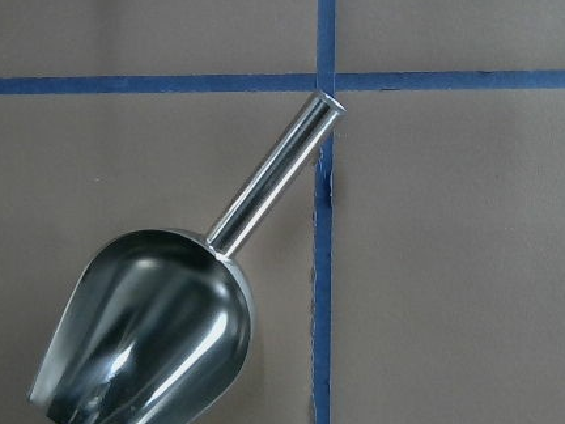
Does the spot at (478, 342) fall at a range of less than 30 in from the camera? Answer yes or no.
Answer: Yes
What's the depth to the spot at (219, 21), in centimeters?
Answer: About 35.7 cm
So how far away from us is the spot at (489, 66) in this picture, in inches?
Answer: About 13.4 in
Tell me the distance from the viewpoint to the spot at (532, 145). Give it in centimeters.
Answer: About 33.6 cm
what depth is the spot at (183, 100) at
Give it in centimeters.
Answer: About 35.7 cm
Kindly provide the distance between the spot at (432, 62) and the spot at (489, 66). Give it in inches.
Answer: About 1.3 in
